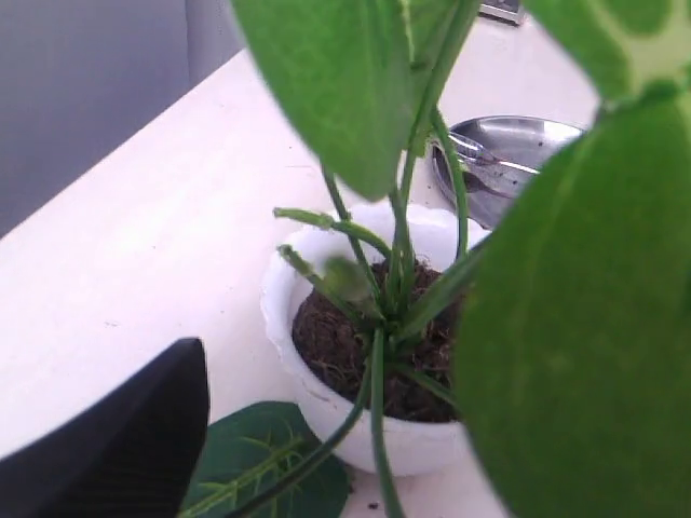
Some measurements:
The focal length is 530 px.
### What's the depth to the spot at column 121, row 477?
0.079 metres.

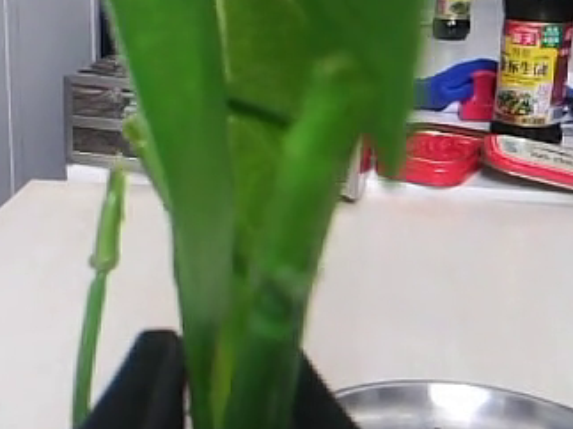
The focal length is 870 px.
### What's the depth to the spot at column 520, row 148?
0.805 metres.

